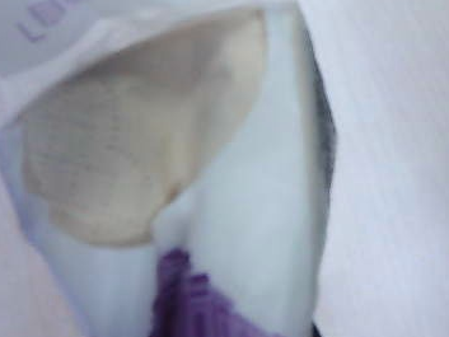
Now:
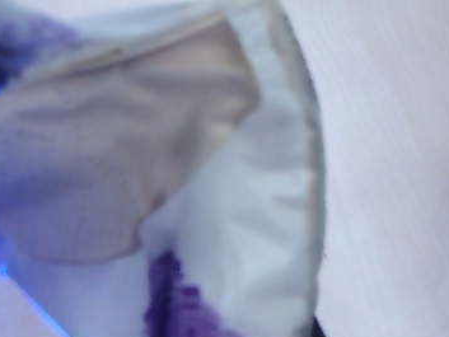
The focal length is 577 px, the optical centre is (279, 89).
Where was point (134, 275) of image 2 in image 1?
moved
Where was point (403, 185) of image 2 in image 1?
[428, 56]
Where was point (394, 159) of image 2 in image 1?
[418, 26]
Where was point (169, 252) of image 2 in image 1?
moved
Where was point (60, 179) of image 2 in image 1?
moved
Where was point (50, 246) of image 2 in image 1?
moved
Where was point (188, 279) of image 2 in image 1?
moved
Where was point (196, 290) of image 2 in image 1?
moved
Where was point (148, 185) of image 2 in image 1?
moved
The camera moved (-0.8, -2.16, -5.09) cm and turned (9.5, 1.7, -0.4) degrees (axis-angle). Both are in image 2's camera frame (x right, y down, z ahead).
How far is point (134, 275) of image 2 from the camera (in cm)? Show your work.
Match in image 1: it moved, so can't triangulate
Estimated depth ≈ 7.6 cm
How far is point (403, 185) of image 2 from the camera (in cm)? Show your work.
Match in image 1: (428, 56)
Lens distortion: small
With the camera's turn undone = (428, 56) rotated by (-9.5, -1.7, 0.4) degrees = (410, 153)
Parallax in y = 153 − 185 = -32 px
Pixels from centre = 153 − 89 = 64 px
Depth = (focal length × move down − pixels from centre × move ahead) / parallax = (577 × (-2.16) − 64 × (-5.09)) / (-32) = (-1246.32 − (-325.76)) / (-32) = -920.56 / (-32) = 28.8 cm
